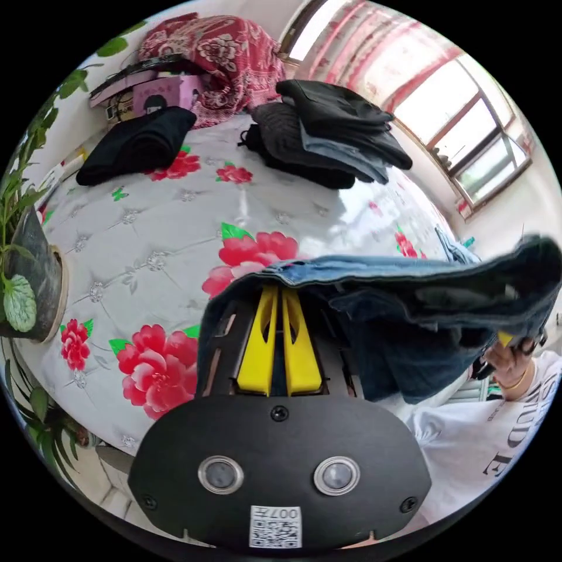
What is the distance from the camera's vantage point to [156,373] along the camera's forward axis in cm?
15.4

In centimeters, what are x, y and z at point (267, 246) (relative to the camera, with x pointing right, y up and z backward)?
(-2.7, 6.7, -27.4)

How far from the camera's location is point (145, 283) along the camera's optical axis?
0.611 ft

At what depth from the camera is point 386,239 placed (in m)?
0.448

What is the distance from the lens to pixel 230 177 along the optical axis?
12.06 inches

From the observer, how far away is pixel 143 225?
207mm

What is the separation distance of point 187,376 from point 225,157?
470 millimetres

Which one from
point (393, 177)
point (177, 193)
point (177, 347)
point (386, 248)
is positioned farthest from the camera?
point (393, 177)

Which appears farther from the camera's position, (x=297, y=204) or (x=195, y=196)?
(x=297, y=204)

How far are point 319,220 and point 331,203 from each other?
0.097 metres

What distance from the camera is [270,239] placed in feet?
0.925

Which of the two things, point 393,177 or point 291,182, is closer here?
point 291,182

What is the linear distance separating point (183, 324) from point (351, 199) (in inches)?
21.38

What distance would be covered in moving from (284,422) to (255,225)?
288 mm

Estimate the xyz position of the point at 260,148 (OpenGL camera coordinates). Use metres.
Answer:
(-0.062, 0.376, -0.359)

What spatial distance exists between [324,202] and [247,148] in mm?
275

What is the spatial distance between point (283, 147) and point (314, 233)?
206 mm

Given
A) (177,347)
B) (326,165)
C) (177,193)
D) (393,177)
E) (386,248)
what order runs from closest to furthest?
(177,347)
(177,193)
(326,165)
(386,248)
(393,177)

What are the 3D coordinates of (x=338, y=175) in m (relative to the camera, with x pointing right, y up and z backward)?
(0.154, 0.305, -0.384)

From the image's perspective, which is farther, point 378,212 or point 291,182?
point 378,212

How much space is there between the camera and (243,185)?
31.0cm

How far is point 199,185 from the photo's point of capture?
0.893 ft

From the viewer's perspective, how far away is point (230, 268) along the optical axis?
0.785 ft
